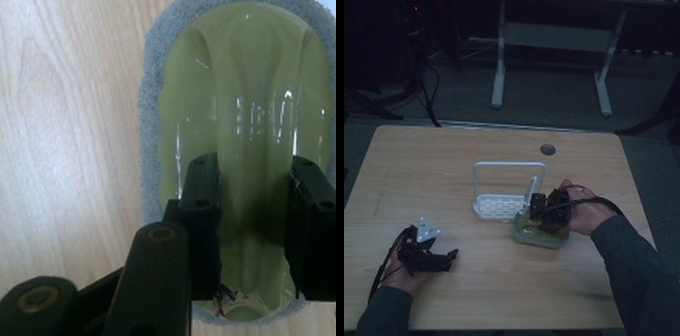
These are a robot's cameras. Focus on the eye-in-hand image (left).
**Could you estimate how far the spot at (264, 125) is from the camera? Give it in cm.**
It's about 8.8 centimetres away.

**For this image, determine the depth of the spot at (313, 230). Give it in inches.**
Its depth is about 2.9 inches.

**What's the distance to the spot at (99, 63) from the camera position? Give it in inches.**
The camera is 6.8 inches from the spot at (99, 63).

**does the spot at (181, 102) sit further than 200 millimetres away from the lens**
nope

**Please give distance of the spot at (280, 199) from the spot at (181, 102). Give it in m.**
The distance is about 0.040 metres.

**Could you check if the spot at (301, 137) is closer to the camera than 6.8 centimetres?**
nope

